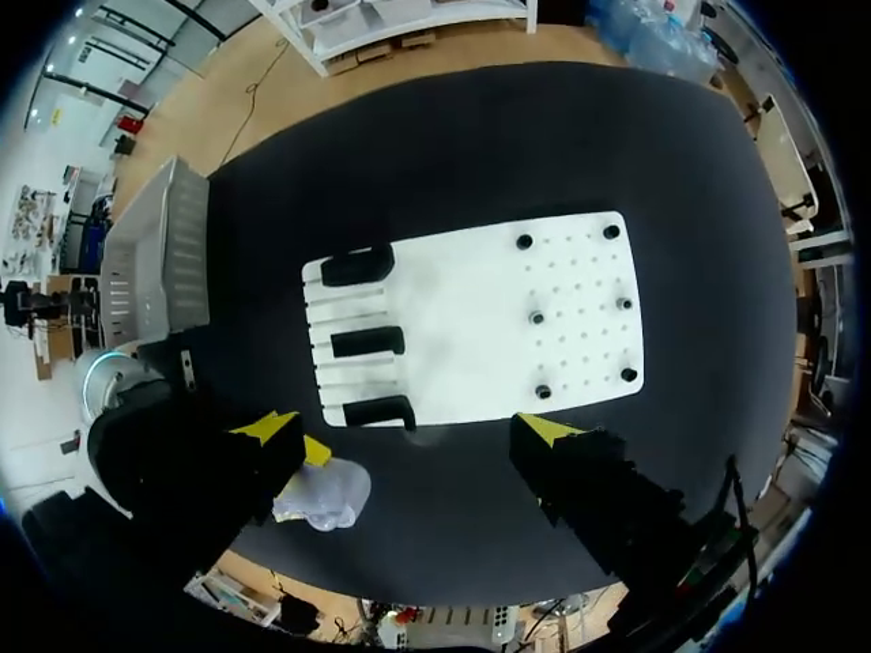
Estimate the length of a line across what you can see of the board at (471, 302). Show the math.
Real size ≈ 15.7 cm
Opposite edges: (460, 230), (490, 420)
Apparent size = √((490 − 460)² + (420 − 230)²) = 192 px
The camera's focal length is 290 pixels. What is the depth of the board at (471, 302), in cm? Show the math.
Distance from the camera = focal length × real size / apparent size = 290 × 15.7 / 192 = 23.7 cm
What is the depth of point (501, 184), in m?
0.220
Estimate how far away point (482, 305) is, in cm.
22.2
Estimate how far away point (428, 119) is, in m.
0.232
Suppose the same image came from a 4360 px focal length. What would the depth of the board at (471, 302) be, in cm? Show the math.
Distance from the camera = focal length × real size / apparent size = 4360 × 15.7 / 192 = 356.5 cm
